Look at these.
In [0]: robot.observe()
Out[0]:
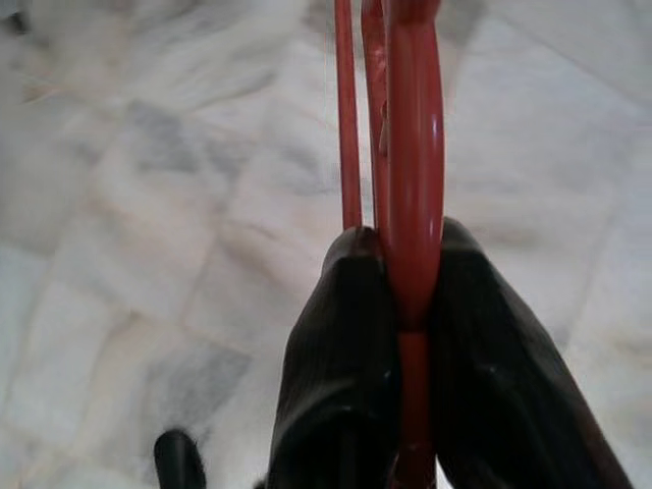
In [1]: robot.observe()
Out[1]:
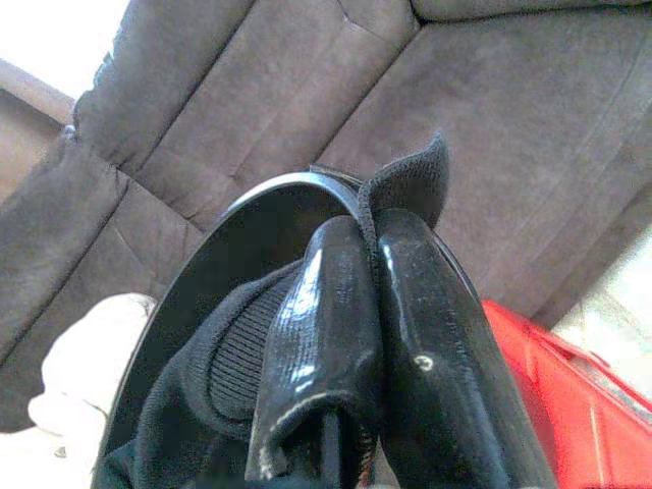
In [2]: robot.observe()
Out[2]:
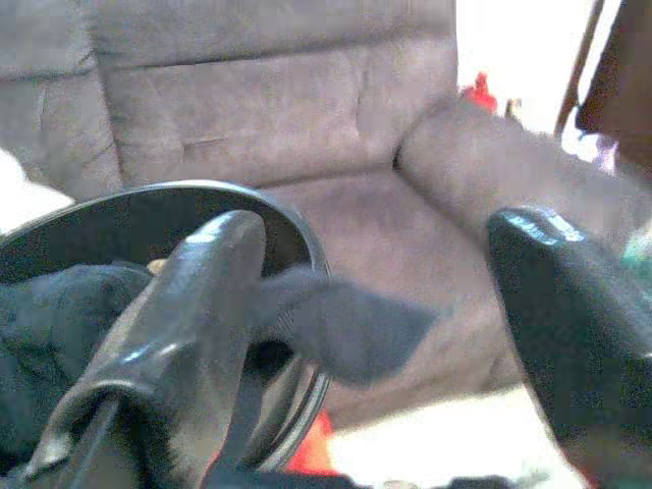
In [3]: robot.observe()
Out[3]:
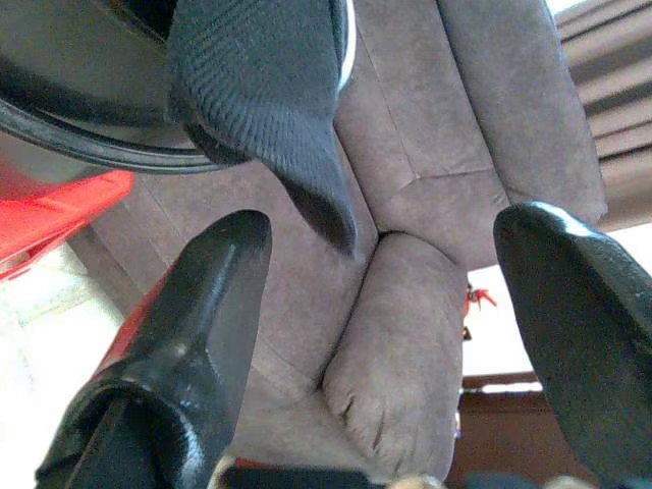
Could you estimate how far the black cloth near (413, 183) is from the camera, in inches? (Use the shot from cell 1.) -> ~3.9 in
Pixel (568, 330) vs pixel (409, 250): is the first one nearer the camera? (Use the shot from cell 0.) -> No
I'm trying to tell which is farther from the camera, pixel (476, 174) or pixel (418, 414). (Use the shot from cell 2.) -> Pixel (418, 414)
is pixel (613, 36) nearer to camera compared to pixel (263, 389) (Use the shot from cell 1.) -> No
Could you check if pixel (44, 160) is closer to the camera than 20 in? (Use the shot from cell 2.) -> No
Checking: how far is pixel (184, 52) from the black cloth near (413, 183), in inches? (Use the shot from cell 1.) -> ~36.4 in
